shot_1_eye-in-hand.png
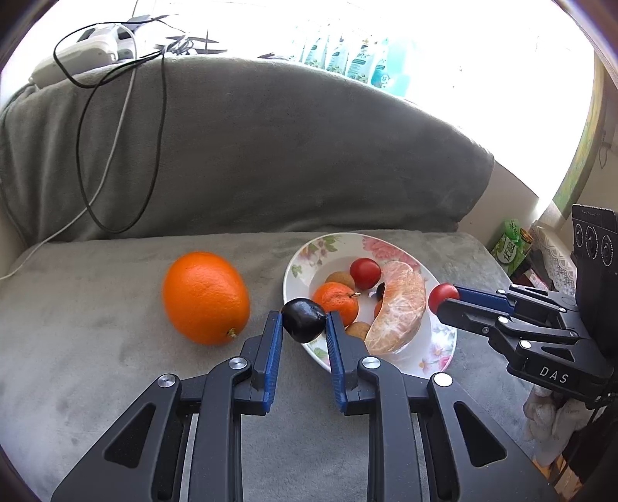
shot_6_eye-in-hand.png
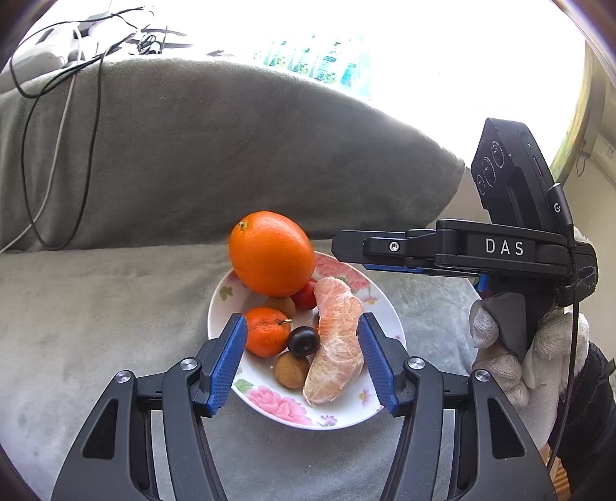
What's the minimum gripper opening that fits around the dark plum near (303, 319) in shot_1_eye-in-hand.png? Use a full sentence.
The width across the dark plum near (303, 319) in shot_1_eye-in-hand.png works out to 0.8 inches.
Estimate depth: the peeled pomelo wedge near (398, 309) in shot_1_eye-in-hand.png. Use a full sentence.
The depth of the peeled pomelo wedge near (398, 309) in shot_1_eye-in-hand.png is 6.7 inches.
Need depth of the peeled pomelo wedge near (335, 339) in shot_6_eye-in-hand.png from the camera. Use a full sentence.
The distance from the camera to the peeled pomelo wedge near (335, 339) in shot_6_eye-in-hand.png is 6.3 inches.
